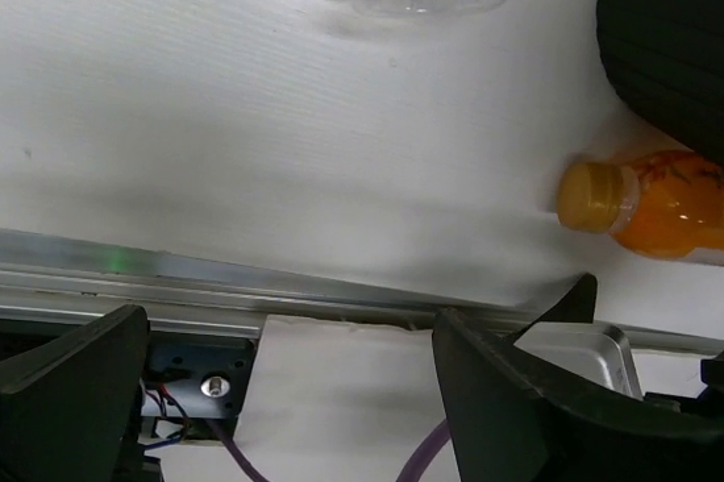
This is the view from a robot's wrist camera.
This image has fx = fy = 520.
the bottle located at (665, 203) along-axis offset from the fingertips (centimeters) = 11.5
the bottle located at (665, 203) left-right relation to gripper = right
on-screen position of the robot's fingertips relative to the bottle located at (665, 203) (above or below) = below
